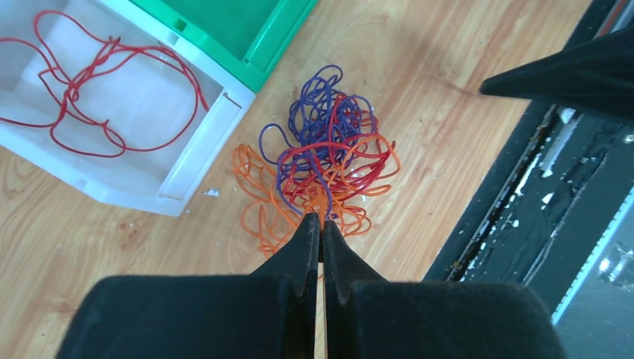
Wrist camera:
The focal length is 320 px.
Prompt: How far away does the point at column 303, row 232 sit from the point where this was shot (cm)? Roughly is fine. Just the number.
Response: 12

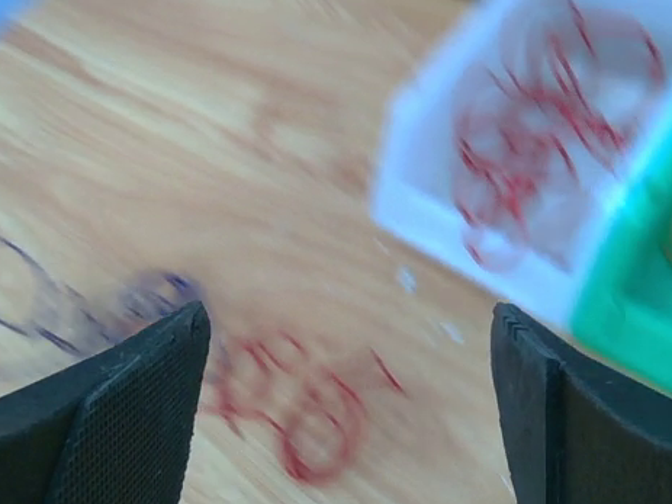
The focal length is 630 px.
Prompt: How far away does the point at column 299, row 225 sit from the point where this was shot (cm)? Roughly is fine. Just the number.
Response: 39

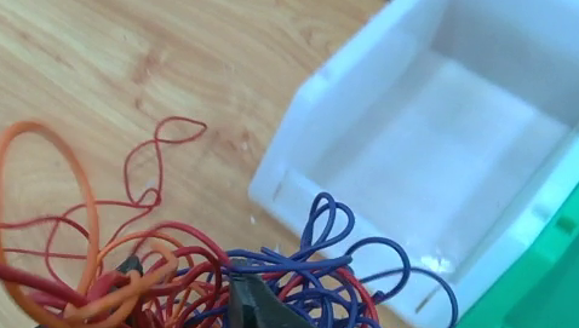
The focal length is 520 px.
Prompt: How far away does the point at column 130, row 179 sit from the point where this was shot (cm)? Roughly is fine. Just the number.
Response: 32

